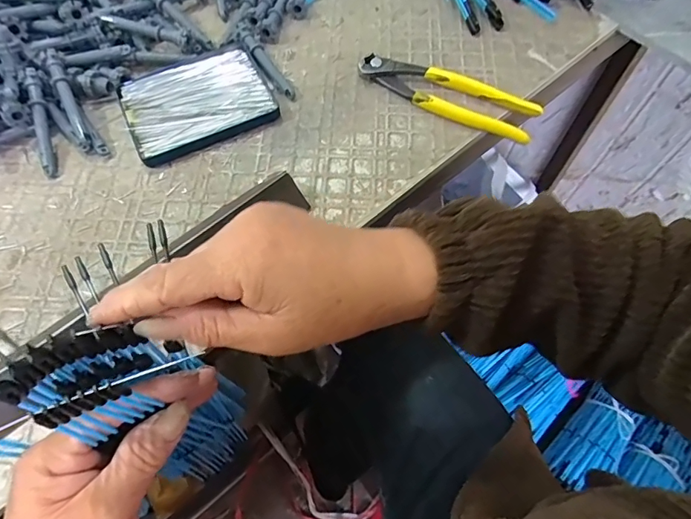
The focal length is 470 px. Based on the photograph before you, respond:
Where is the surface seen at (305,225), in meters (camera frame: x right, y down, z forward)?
(-0.018, -0.015, 0.209)

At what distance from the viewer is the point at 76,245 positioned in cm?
37.1

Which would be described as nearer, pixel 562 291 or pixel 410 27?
pixel 562 291

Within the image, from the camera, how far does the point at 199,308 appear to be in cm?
20.2

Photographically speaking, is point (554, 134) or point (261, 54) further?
point (554, 134)

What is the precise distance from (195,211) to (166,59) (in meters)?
0.180

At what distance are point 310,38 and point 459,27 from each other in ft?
0.504

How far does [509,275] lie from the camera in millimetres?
220

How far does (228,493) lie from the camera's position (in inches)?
36.38

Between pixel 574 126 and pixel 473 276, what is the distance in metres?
0.776

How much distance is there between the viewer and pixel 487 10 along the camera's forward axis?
0.473m

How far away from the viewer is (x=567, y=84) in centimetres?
51.0

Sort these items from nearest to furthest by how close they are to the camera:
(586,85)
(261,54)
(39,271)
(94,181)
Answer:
(39,271) → (94,181) → (261,54) → (586,85)

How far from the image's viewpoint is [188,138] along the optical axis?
1.360ft

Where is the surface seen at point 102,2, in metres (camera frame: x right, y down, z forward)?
(-0.248, -0.262, 0.480)

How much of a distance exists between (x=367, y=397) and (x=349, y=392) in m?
0.027

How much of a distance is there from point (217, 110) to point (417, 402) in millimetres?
355

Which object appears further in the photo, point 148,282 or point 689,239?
point 689,239

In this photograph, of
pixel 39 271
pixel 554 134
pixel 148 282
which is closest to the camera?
pixel 148 282

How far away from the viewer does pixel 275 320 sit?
197 millimetres

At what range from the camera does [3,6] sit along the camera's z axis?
0.435 metres

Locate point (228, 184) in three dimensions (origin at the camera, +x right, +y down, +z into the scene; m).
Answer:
(-0.098, -0.063, 0.394)

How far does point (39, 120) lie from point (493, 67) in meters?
0.415
